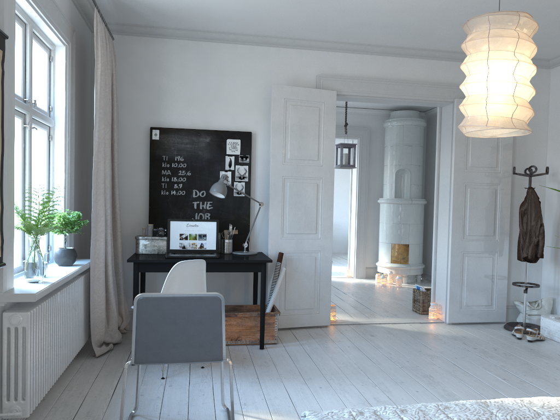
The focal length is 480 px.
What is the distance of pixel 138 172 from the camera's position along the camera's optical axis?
179 inches

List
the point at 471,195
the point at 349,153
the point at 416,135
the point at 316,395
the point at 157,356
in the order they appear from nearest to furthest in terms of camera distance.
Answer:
1. the point at 157,356
2. the point at 316,395
3. the point at 471,195
4. the point at 349,153
5. the point at 416,135

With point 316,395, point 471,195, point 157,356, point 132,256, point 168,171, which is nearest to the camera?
point 157,356

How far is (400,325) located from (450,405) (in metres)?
3.55

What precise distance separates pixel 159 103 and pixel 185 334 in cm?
284

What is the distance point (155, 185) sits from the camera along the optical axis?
453 cm

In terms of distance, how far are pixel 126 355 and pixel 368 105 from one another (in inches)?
216

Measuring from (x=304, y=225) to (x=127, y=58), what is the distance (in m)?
2.27

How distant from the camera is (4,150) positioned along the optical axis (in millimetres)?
2401

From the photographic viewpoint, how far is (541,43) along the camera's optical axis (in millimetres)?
4647

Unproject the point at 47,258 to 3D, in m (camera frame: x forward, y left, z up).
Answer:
(2.91, 1.40, -0.24)

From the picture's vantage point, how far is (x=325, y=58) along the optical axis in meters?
4.82

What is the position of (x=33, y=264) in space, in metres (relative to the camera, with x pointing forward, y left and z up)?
(2.71, 1.38, -0.25)

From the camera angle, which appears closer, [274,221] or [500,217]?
[274,221]

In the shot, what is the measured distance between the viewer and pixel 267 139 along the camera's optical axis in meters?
4.75

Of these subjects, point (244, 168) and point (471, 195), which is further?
point (471, 195)

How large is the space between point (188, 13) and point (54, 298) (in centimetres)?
259

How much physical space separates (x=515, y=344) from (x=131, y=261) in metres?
3.45

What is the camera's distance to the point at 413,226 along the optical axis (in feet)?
25.0

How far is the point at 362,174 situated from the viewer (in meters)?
8.04

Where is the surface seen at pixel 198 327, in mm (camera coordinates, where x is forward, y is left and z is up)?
(2349, 396, -525)

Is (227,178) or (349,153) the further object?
(349,153)

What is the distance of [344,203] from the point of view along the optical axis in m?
12.2
